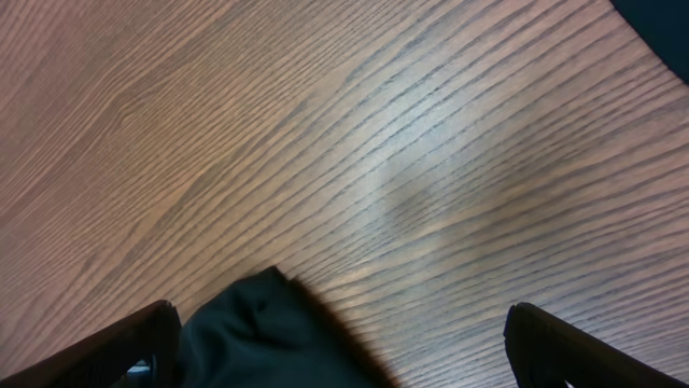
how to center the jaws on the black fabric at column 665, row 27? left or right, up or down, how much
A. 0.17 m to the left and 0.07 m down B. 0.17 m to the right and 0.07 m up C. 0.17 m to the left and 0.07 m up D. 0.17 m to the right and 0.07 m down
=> B.
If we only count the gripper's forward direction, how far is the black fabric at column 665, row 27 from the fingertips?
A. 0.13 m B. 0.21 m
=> A.
